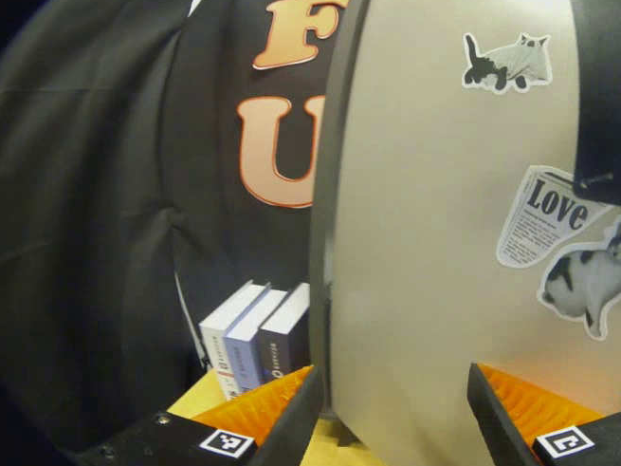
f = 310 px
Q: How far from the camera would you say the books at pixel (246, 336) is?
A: about 326 mm
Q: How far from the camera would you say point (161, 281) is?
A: about 783 mm
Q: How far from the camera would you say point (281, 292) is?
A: about 455 mm
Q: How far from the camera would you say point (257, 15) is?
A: about 662 mm
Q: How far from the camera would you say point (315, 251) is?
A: about 276 mm
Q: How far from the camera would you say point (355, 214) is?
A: about 232 mm
